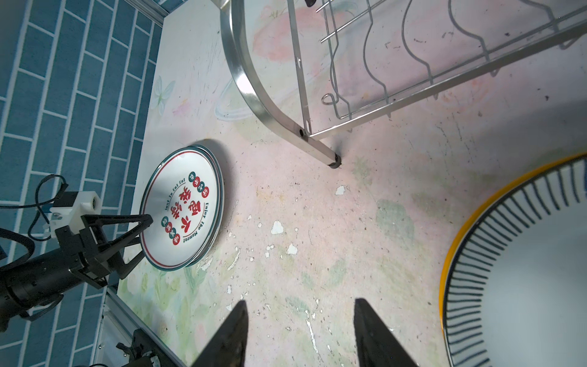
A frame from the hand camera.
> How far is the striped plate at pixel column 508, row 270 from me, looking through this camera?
Roughly 140 millimeters from the viewpoint.
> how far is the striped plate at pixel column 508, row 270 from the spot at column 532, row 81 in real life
Approximately 144 millimeters.
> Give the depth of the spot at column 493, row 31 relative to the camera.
Around 183 millimeters.
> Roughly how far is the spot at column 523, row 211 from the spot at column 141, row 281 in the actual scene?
Roughly 628 millimeters in a straight line.
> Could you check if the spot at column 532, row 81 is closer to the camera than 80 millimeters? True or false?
False
